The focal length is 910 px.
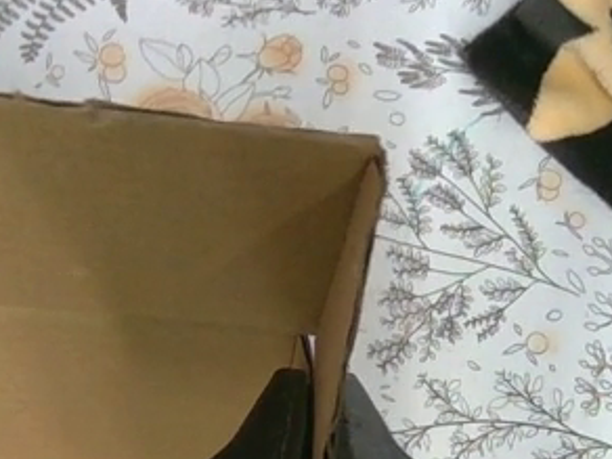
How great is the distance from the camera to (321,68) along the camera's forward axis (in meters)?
0.40

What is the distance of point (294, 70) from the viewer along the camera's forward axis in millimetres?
395

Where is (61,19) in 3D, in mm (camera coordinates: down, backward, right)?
(-90, -400, -106)

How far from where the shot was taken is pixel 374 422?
0.12m

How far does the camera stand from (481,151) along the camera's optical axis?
386 millimetres

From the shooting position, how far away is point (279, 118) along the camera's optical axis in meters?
0.39

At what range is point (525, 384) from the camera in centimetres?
36.6

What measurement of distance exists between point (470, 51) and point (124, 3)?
15.1cm

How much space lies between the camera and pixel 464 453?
0.36 meters

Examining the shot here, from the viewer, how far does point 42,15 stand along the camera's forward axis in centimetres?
40.1

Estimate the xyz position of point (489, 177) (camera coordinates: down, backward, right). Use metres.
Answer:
(-0.022, -0.384, 0.077)

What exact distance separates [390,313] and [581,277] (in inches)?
3.19

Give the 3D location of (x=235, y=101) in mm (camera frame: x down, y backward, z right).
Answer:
(-54, -391, -30)

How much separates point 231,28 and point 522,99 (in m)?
0.13

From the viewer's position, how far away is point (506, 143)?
387 mm

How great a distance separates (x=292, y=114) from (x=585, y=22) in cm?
12.4
